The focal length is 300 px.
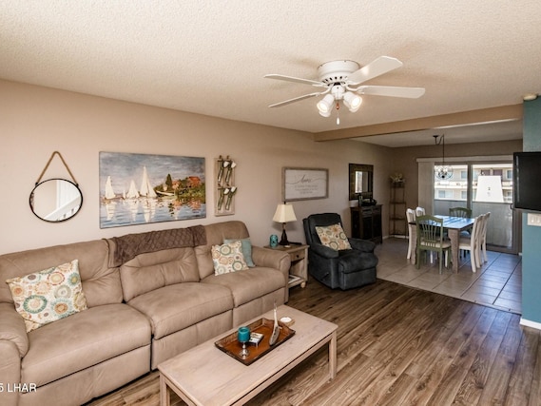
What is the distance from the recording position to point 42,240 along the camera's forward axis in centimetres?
273

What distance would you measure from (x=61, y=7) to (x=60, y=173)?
5.78 feet

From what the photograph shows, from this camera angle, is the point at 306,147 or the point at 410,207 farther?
the point at 410,207

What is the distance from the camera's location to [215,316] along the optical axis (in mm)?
2831

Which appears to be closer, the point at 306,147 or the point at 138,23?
the point at 138,23

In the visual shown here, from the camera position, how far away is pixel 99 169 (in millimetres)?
3024

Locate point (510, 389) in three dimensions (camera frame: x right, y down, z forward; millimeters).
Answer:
(1784, 1386, 2212)

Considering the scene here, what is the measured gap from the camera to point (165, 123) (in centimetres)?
350

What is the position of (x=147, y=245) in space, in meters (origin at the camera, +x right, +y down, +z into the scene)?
(-1.26, 0.44, 3.10)

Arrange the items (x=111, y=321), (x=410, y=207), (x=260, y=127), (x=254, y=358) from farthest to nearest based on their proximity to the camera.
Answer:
(x=410, y=207), (x=260, y=127), (x=111, y=321), (x=254, y=358)

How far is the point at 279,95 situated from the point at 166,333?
2392 millimetres

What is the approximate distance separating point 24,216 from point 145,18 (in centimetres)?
214

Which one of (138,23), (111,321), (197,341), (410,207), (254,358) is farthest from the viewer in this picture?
(410,207)

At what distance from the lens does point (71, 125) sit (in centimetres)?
285

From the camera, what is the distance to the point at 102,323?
88.3 inches

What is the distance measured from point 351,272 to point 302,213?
4.83 ft

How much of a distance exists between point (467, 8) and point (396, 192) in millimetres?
6901

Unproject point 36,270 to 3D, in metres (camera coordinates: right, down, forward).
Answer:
(-1.91, 0.55, 2.46)

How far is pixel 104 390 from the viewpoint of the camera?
2.16 metres

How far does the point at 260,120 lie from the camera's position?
166 inches

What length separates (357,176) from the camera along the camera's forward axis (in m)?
6.64

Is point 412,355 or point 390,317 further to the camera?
point 390,317

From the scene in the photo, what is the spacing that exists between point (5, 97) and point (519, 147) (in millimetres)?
8005
